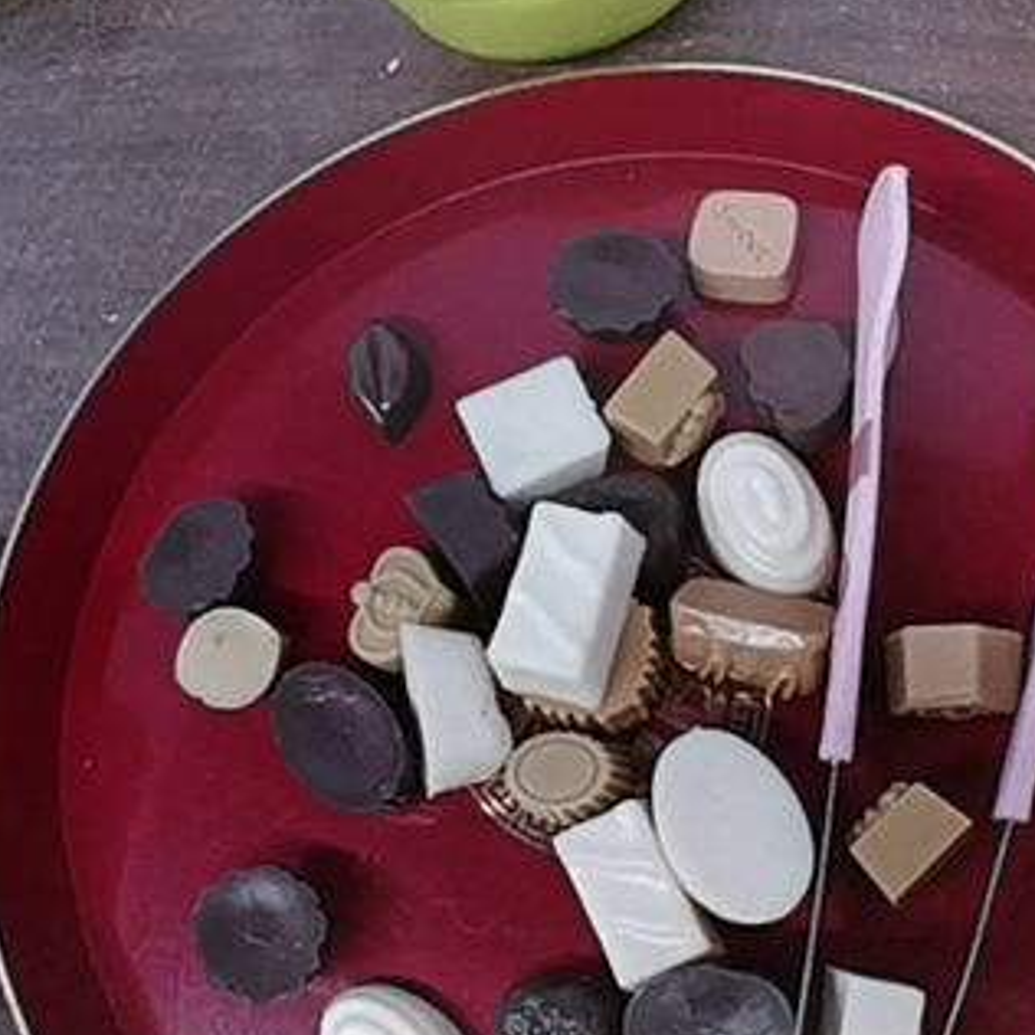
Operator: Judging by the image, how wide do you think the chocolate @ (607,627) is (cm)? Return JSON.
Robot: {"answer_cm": 2.2}
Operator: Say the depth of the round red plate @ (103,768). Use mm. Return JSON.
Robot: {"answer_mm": 250}
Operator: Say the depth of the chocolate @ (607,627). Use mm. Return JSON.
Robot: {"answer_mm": 210}
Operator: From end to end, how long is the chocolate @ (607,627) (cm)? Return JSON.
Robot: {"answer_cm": 3.6}
